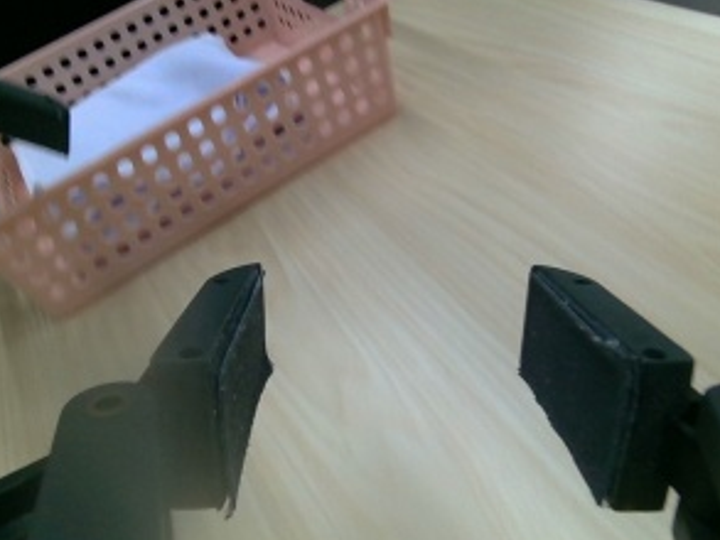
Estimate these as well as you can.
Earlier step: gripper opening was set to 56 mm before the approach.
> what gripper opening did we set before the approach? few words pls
56 mm
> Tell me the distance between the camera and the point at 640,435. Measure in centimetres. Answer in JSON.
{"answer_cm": 7}
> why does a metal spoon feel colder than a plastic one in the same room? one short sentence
Metal conducts heat away from your hand faster than plastic does.
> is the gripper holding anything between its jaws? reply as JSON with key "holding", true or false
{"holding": false}
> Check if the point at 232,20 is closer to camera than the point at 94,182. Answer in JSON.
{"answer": false}
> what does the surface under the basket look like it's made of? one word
Wood
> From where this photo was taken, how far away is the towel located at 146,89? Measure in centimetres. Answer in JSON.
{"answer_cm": 42}
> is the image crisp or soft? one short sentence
The image is soft and a bit blurry.
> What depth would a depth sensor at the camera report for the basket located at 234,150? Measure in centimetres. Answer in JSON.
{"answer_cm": 33}
